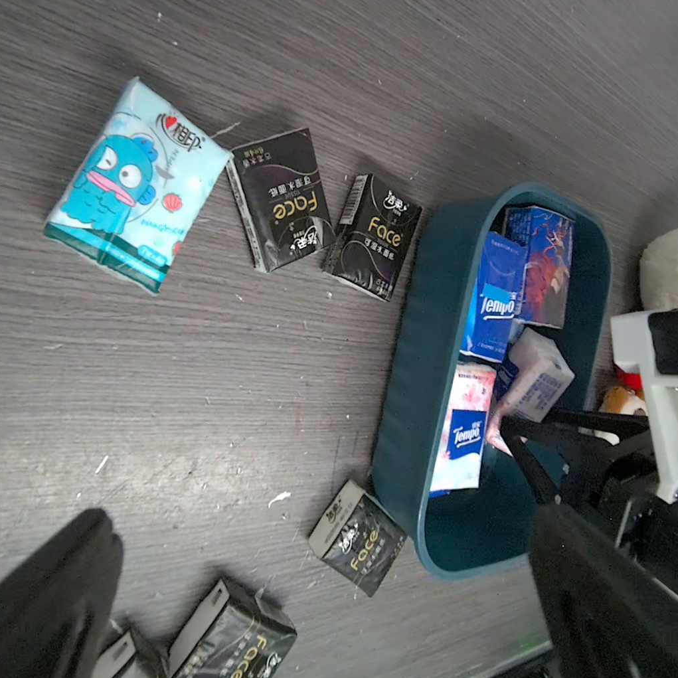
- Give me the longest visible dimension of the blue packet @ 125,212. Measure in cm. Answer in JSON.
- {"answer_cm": 7.2}
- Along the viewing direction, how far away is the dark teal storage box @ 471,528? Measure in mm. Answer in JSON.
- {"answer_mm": 336}
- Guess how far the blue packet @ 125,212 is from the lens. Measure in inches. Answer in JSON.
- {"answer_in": 7.6}
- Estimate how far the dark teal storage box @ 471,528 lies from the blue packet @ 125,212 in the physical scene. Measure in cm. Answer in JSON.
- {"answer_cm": 31.8}
